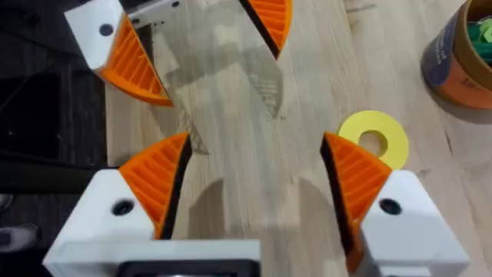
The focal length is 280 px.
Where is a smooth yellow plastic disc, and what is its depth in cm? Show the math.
Pixel: (366, 121)
Edge pixels: (350, 116), (408, 153)
Span in pixels = sqrt((408 - 350)**2 + (153 - 116)**2) = 69 px
Actual span ~ 8.5 cm
Depth = focal length * actual span / span in pixels = 280 * 8.5 / 69 = 34.5 cm
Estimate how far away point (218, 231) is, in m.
0.35
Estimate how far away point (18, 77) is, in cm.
136.6
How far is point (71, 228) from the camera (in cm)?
10.8
